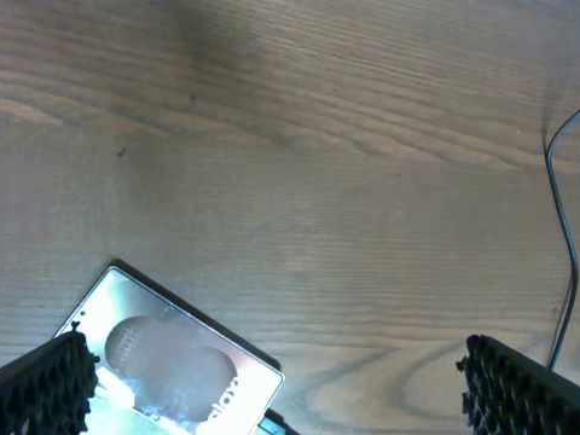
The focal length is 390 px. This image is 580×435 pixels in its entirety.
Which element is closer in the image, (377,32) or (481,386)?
(481,386)

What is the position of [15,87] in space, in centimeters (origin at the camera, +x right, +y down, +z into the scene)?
(-19.8, -9.4, 28.0)

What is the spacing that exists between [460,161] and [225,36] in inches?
10.37

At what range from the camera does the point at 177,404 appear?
0.959ft

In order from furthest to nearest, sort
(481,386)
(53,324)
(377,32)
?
(377,32), (53,324), (481,386)

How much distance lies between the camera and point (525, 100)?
0.45 metres

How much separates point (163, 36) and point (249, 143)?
11.0cm

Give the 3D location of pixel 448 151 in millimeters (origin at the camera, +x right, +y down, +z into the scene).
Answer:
(164, -68, 405)

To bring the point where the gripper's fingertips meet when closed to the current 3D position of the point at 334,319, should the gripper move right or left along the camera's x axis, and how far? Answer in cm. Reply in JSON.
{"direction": "right", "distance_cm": 4.0}

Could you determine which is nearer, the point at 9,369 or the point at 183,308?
the point at 9,369

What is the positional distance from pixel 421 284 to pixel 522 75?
0.28 meters

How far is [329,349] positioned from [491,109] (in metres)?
0.31

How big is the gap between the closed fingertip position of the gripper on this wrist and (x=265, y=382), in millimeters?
240

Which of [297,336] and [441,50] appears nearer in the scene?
[297,336]

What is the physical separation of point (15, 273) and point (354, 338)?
27.1cm

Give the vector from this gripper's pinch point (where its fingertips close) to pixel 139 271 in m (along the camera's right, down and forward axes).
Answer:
(-0.113, 0.007, 0.203)

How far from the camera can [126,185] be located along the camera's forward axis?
0.30 metres

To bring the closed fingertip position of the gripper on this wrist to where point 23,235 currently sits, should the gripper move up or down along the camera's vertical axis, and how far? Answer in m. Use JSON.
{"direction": "up", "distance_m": 0.021}

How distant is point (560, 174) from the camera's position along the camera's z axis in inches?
17.98

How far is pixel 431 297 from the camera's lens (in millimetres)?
383

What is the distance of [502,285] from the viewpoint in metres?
0.41

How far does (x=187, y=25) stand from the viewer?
1.067ft

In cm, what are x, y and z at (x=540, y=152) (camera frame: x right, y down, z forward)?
(28.8, -7.4, 44.9)

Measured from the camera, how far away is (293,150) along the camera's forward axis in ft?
1.14

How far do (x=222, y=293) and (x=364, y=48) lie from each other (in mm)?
265

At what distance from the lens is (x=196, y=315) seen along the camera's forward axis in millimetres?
309

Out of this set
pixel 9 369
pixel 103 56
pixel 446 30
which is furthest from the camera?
pixel 446 30
